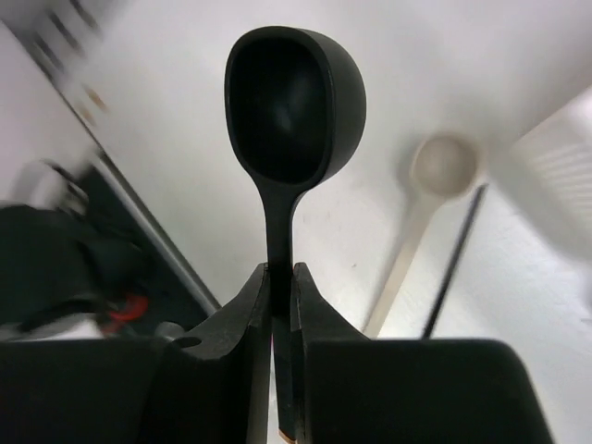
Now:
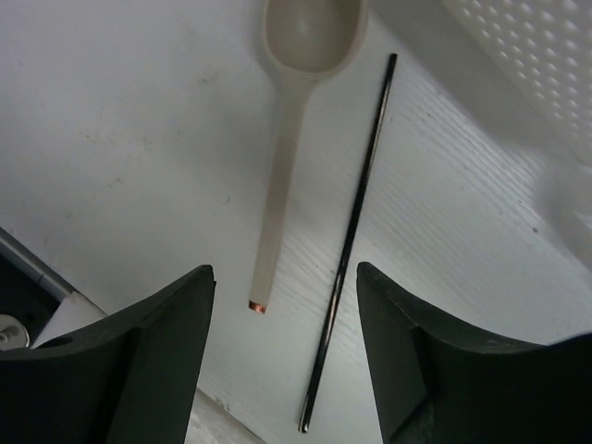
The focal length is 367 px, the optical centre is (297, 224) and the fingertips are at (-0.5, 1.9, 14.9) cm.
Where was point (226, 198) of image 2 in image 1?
[353, 263]
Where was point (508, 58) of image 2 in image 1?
[565, 200]
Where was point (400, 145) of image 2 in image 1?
[484, 243]
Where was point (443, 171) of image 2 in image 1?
[514, 266]
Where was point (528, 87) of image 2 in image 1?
[578, 221]
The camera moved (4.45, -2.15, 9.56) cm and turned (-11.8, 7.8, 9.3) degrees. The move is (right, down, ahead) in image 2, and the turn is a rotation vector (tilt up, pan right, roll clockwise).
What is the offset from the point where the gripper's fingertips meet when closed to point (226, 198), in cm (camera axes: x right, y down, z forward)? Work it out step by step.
Match in image 1: (353, 263)
Lens distortion: small
With the camera's turn undone = (353, 263) rotated by (11.8, -7.8, -9.3) degrees = (302, 182)
Shift in x = 302 − 226 = 76 px
Pixels from centre = 302 − 297 = 5 px
Depth = (focal length × move right − pixels from centre × move ahead) / shift = (367 × 4.45 − 5 × 9.56) / 76 = (1633.15 − 47.8) / 76 = 1585.35 / 76 = 20.9 cm
Right of the camera = (x − centre x) × depth / focal length = (226 − 297) × 20.9 / 367 = -4.0 cm
Down from the camera = (y − centre y) × depth / focal length = (198 − 224) × 20.9 / 367 = -1.5 cm
Offset = (right, down, depth) − fingertips = (-4.0, -1.5, 20.9) − (-0.5, 1.9, 14.9) = (-3.5, -3.4, 6.0) cm
If I closed now, would that point be between the fingertips? no
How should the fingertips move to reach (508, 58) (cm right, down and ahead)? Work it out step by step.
Match in image 1: (565, 200)
Lens distortion: small
With the camera's turn undone = (565, 200) rotated by (11.8, -7.8, -9.3) degrees = (492, 89)
Shift in y = 89 − 58 = 31 px
Pixels from centre = 89 − 224 = -135 px
Depth = (focal length × move down − pixels from centre × move ahead) / shift = (367 × (-2.15) − (-135) × 9.56) / 31 = (-789.05 − (-1290.6)) / 31 = 501.55 / 31 = 16.2 cm
Right of the camera = (x − centre x) × depth / focal length = (508 − 297) × 16.2 / 367 = 9.3 cm
Down from the camera = (y − centre y) × depth / focal length = (58 − 224) × 16.2 / 367 = -7.3 cm
Offset = (right, down, depth) − fingertips = (9.3, -7.3, 16.2) − (-0.5, 1.9, 14.9) = (9.8, -9.2, 1.3) cm
If I closed now, would that point be between the fingertips? no
